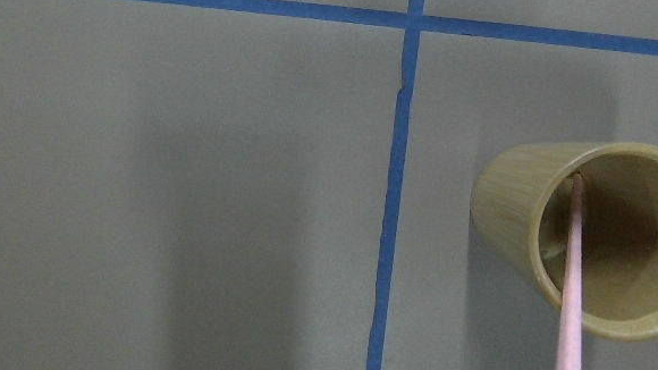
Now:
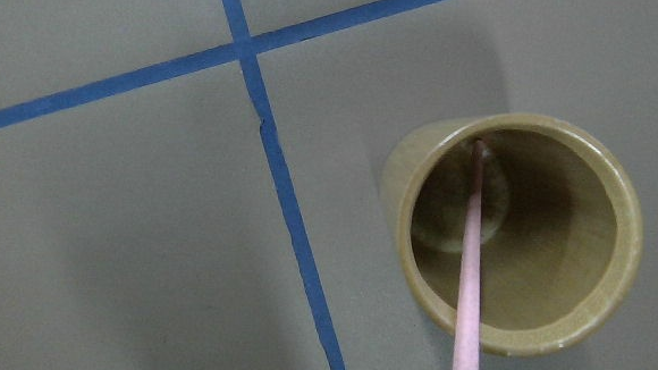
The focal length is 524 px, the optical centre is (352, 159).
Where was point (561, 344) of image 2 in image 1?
[626, 337]
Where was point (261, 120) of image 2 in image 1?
[402, 86]
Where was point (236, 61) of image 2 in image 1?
[402, 30]
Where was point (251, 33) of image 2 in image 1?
[424, 12]
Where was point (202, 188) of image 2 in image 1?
[332, 121]
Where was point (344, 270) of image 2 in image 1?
[419, 235]
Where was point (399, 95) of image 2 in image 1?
[523, 110]
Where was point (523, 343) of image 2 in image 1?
[597, 325]
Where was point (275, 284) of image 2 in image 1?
[358, 223]
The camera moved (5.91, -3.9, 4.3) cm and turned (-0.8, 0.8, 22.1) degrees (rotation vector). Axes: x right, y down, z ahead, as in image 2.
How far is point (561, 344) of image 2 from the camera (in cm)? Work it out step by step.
Match in image 1: (626, 337)
Lens distortion: small
Without the rotation = (626, 337) rotated by (0.8, -0.8, -22.1) degrees = (661, 214)
Parallax in y = 214 - 344 = -130 px
Pixels from centre = 214 - 159 = 55 px
Depth = (focal length · move down - pixels from centre · move ahead) / parallax = (524 · (-3.9) - 55 · 4.3) / (-130) = (-2043.6 - 236.5) / (-130) = -2280.1 / (-130) = 17.5 cm
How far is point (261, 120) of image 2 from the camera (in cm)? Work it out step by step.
Match in image 1: (402, 86)
Lens distortion: small
Without the rotation = (402, 86) rotated by (0.8, -0.8, -22.1) degrees = (362, 67)
Parallax in x = 362 - 261 = 101 px
Pixels from centre = 362 - 352 = 10 px
Depth = (focal length · move right - pixels from centre · move ahead) / parallax = (524 · 5.91 - 10 · 4.3) / 101 = (3096.84 - 43) / 101 = 3053.84 / 101 = 30.2 cm
